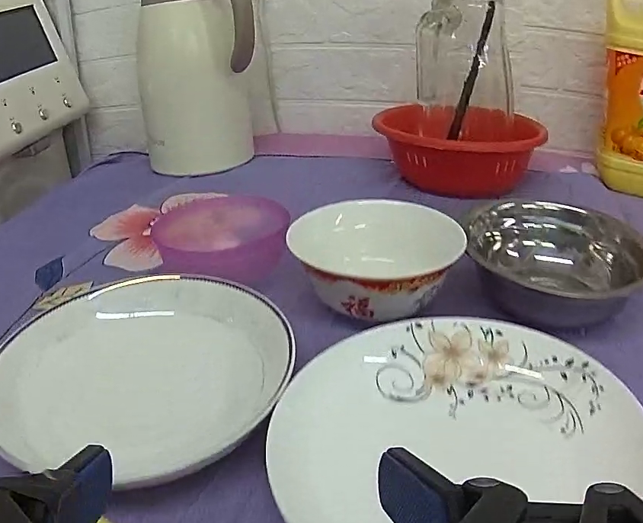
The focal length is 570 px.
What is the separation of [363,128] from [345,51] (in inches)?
4.01

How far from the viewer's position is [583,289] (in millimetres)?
361

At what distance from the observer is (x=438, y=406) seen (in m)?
0.279

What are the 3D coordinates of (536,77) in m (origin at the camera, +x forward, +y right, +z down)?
(0.634, 0.265, -0.226)

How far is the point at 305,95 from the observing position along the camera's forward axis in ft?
2.347

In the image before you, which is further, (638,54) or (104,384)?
(638,54)

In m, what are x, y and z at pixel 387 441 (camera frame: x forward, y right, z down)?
(0.261, 0.033, 0.085)

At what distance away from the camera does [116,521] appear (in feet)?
0.726

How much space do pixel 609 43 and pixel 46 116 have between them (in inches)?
26.78

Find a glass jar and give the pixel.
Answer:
(462,47)

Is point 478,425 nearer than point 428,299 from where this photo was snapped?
Yes

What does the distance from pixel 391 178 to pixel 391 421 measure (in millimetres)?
370

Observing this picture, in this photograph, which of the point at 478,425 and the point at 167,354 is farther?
the point at 167,354

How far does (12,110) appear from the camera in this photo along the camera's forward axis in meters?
0.612

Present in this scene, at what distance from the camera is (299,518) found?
19.4 centimetres

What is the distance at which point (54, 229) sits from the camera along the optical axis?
0.523 meters

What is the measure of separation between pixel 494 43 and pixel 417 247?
260 millimetres

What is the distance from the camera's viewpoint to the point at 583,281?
0.365m
